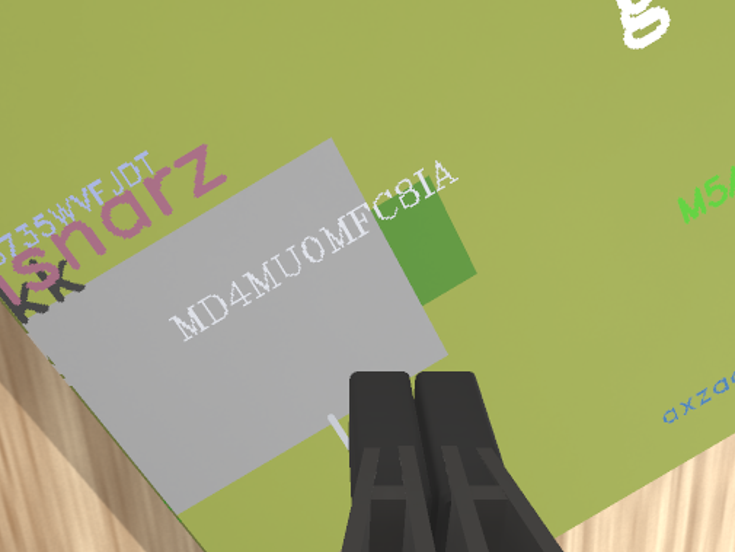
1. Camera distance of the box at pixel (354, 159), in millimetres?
117 millimetres
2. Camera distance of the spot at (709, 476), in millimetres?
194 millimetres
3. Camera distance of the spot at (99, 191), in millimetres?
107 millimetres
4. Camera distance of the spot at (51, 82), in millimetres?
100 millimetres
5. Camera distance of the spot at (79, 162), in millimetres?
105 millimetres
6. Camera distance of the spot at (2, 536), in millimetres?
146 millimetres
